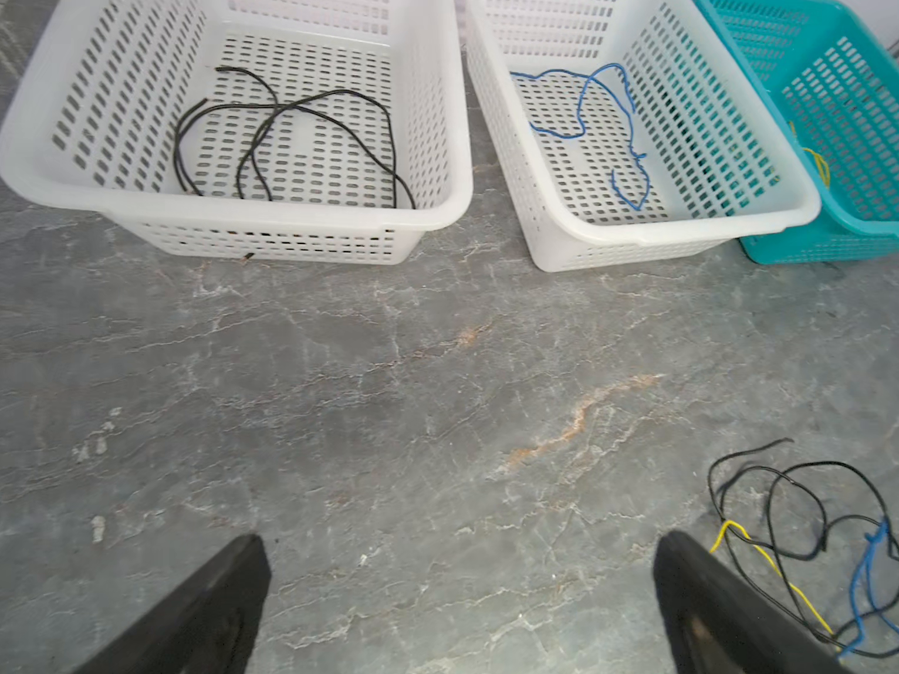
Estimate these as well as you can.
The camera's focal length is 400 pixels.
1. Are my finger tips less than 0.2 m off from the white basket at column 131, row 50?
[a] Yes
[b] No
[b]
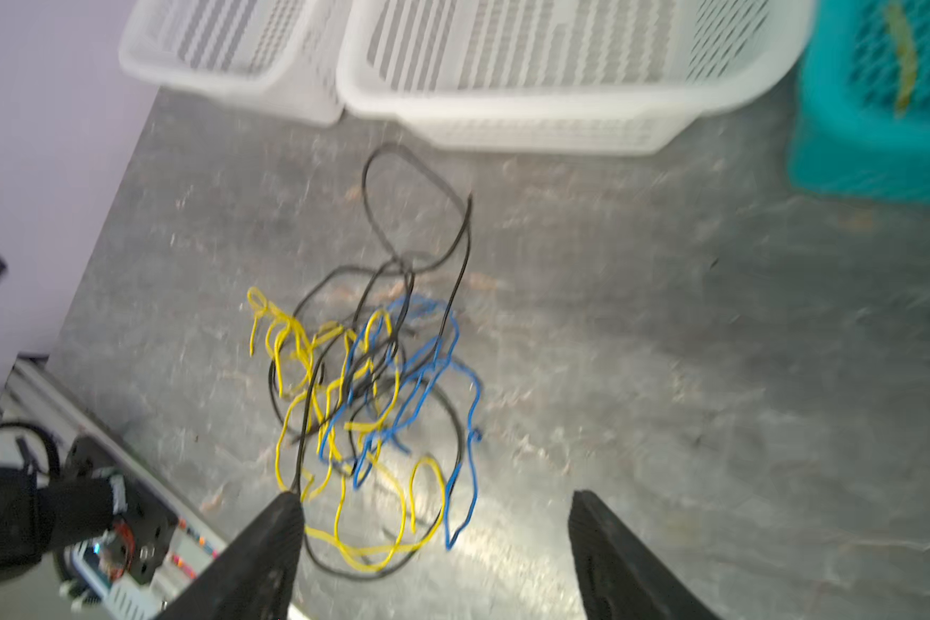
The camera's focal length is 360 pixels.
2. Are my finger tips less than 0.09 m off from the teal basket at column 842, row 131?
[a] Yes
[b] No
[b]
